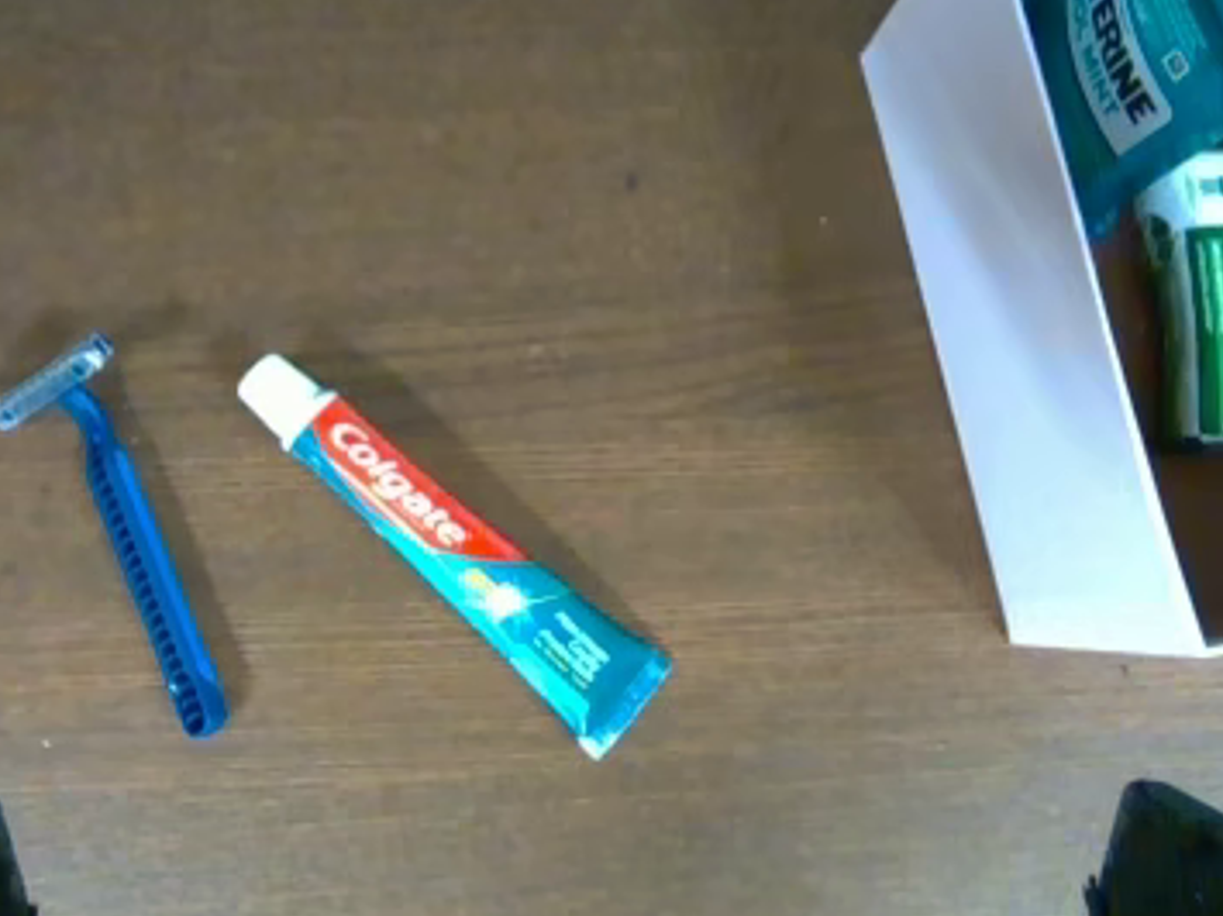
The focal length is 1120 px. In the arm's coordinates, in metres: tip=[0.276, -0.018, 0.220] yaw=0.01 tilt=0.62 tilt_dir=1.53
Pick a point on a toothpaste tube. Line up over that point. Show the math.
Toothpaste tube: pixel (580, 659)
Going straight down, the gripper lands at: (533, 700)
Gap right in the picture ≈ 0.013 m
Gap up in the picture ≈ 0.012 m
Picture right, in the arm's axes = (cos(yaw), sin(yaw)) = (cos(0.01), sin(0.01)) = (1.000, 0.010)
Picture up, in the arm's axes = (-sin(yaw), cos(yaw)) = (-0.010, 1.000)
Move = gap right × picture right + gap up × picture up = 0.013 × (1.000, 0.010) + 0.012 × (-0.010, 1.000) = (0.013, 0.012) m
Goal = tip + move = (0.276, -0.018) + (0.013, 0.012) = (0.289, -0.006) m
Length of the move = √(0.013² + 0.012²) = 0.018 m
Already lined up (within 0.02 m)? 0.018 < 0.02, so yes
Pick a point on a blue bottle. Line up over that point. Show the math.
Blue bottle: pixel (1207, 1)
Going straight down, the gripper lands at: (533, 700)
Gap right in the picture ≈ 0.135 m
Gap up in the picture ≈ 0.149 m
Picture right, in the arm's axes = (cos(yaw), sin(yaw)) = (cos(0.01), sin(0.01)) = (1.000, 0.010)
Picture up, in the arm's axes = (-sin(yaw), cos(yaw)) = (-0.010, 1.000)
Move = gap right × picture right + gap up × picture up = 0.135 × (1.000, 0.010) + 0.149 × (-0.010, 1.000) = (0.134, 0.150) m
Goal = tip + move = (0.276, -0.018) + (0.134, 0.150) = (0.410, 0.132) m
Length of the move = √(0.134² + 0.150²) = 0.201 m
Already lined up (within 0.02 m)? 0.201 ≥ 0.02, so no
